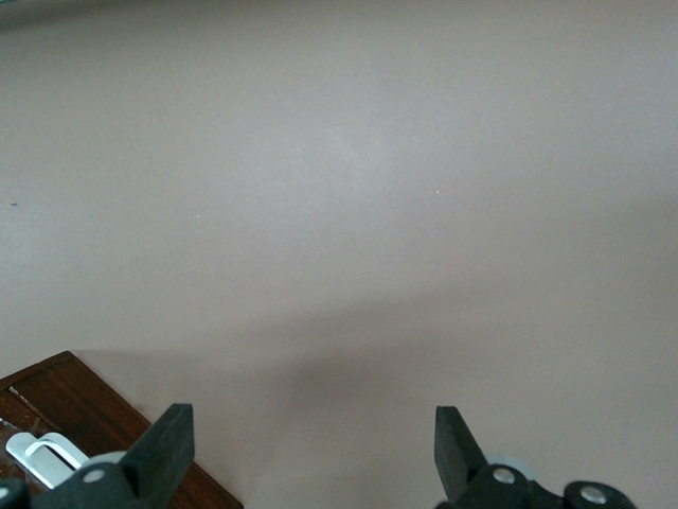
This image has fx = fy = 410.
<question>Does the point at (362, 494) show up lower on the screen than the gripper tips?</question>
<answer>Yes.</answer>
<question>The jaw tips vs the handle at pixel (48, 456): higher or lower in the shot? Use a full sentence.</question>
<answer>In the shot, the jaw tips appear higher than the handle at pixel (48, 456).</answer>
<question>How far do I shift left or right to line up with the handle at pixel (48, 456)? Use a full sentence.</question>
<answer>The TCP must translate sideways to align with the handle at pixel (48, 456), by 11.8 in left.</answer>
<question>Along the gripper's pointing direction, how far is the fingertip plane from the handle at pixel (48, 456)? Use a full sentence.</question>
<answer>Looking down the gripper's axis, the fingertips are behind the handle at pixel (48, 456) by 9.7 in.</answer>
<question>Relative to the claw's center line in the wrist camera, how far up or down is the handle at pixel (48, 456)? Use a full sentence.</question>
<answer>The up/down offset of the handle at pixel (48, 456) from the tool axis, in the gripper's own frame, is 7.9 in down.</answer>
